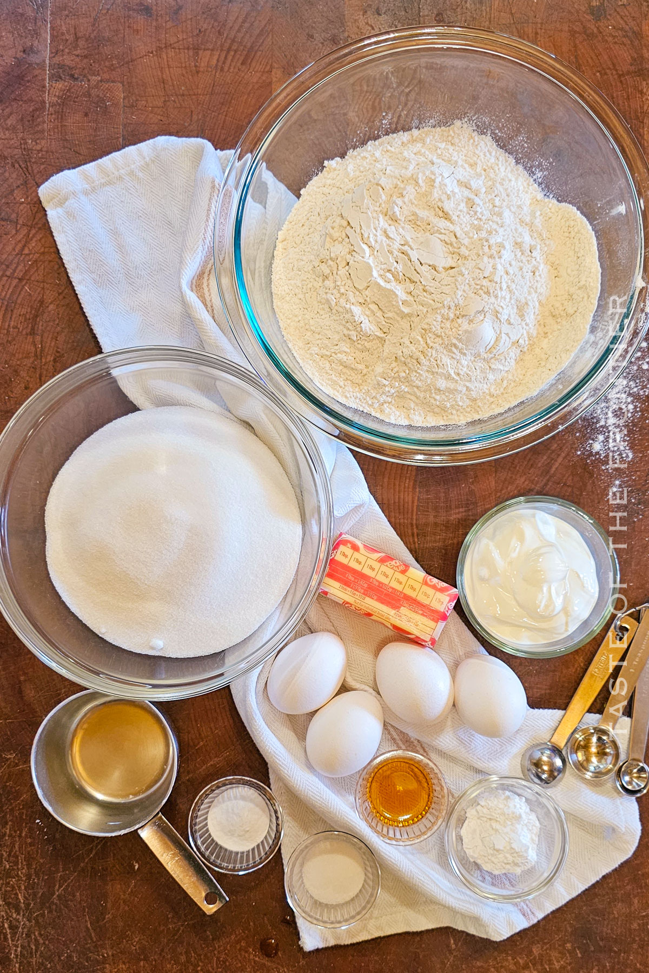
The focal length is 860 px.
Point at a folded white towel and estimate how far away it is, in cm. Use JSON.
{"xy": [174, 301], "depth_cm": 57.8}
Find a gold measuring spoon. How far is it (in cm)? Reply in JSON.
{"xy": [587, 690], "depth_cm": 59.2}
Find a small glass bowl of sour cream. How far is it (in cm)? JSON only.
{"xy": [537, 576], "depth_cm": 57.1}
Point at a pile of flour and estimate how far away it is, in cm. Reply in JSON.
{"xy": [433, 277], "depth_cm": 47.8}
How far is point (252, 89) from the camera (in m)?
0.585
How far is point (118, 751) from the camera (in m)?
0.584
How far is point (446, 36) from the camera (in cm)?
53.2
